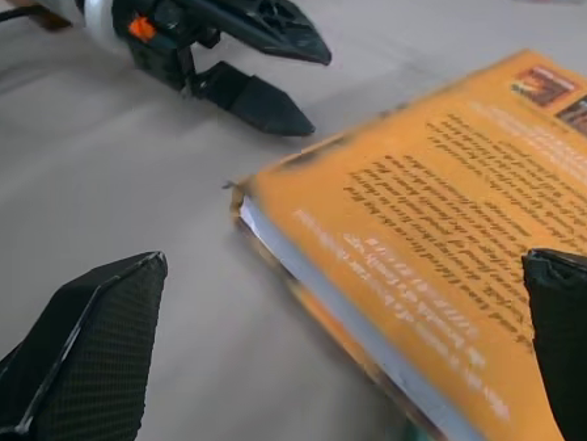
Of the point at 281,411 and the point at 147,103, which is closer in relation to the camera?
the point at 281,411

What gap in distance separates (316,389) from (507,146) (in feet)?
0.528

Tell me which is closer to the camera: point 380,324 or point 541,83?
point 380,324

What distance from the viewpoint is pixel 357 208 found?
231 millimetres

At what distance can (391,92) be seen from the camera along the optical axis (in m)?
0.384

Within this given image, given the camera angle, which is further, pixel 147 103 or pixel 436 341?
pixel 147 103

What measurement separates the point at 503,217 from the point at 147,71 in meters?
0.212

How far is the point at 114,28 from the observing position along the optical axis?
28.0 centimetres

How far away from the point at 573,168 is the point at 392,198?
0.108 metres

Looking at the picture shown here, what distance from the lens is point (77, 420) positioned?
65 millimetres

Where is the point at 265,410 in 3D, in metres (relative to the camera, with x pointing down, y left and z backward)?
(0.079, 0.012, -0.216)

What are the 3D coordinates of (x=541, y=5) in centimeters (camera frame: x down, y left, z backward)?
(-22.6, -26.2, -54.0)

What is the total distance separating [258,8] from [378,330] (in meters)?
0.159

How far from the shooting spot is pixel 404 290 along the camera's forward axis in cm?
20.4

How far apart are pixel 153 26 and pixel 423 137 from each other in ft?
0.499

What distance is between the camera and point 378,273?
208 millimetres

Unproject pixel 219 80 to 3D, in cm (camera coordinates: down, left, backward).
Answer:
(-8.6, 4.6, -32.0)

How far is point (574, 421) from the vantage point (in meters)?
0.081

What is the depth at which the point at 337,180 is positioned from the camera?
24.0 cm

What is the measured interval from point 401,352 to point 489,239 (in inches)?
2.95

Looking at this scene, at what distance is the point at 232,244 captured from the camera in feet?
0.891
